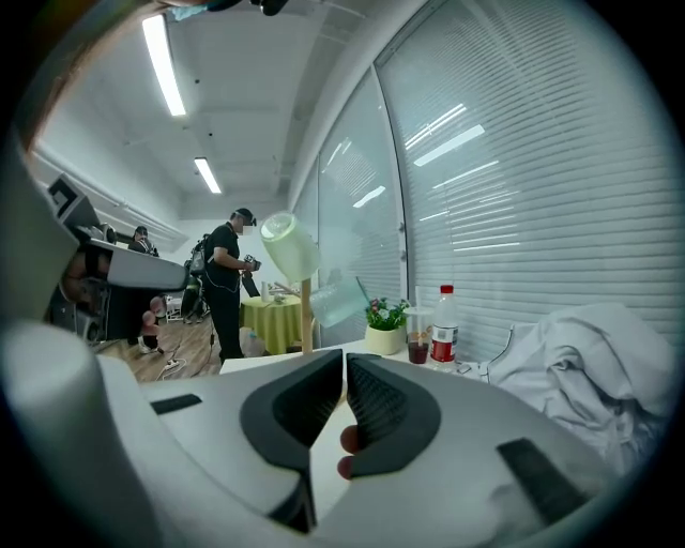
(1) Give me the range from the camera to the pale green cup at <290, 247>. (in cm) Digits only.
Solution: 21.1
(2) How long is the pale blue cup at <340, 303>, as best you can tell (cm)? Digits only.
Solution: 9.9
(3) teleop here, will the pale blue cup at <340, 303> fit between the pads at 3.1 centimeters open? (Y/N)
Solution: N
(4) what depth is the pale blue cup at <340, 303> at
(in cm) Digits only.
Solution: 29.0
